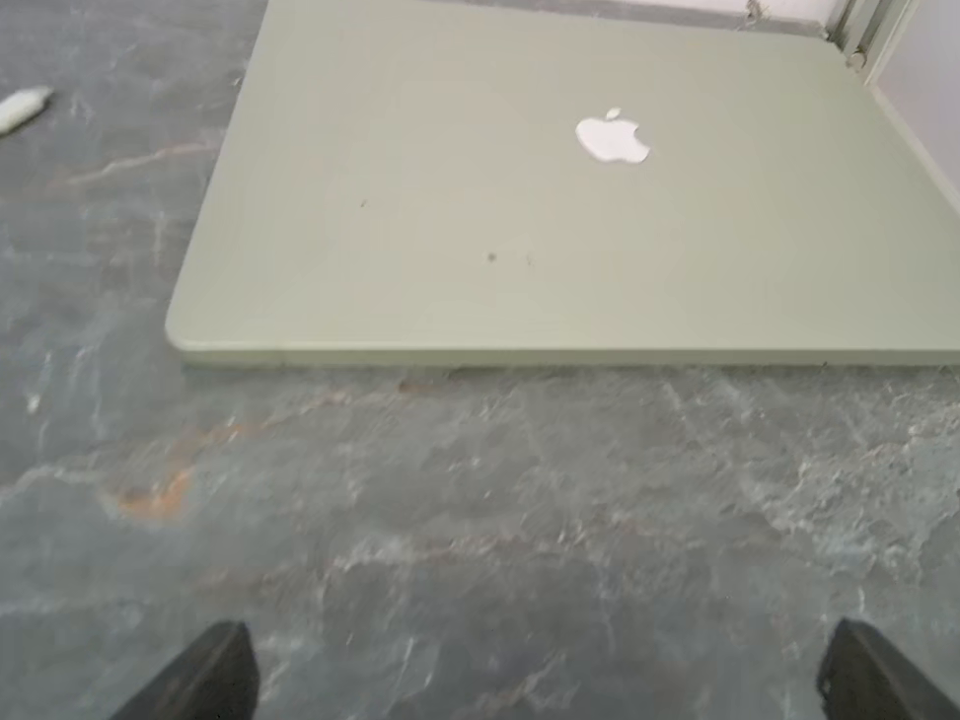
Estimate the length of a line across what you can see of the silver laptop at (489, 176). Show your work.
Physical span ≈ 30.3 cm
Endpoints: (213, 175), (928, 178)
Span in pixels = √((928 − 213)² + (178 − 175)²) = 715 px
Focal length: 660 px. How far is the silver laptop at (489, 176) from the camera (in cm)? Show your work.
Distance = focal length × physical span / span in pixels = 660 × 30.3 / 715 = 28.0 cm
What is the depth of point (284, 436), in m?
0.19
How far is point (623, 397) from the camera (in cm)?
20.6
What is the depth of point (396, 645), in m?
0.16
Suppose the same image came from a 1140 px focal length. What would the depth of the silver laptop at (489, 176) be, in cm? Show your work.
Distance = focal length × physical span / span in pixels = 1140 × 30.3 / 715 = 48.3 cm
